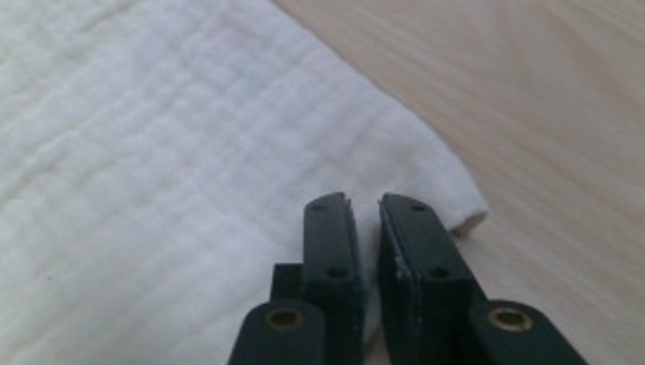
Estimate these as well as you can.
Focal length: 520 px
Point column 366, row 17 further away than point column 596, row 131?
Yep

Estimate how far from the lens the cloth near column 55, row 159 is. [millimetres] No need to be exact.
116

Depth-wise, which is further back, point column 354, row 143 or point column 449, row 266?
point column 354, row 143

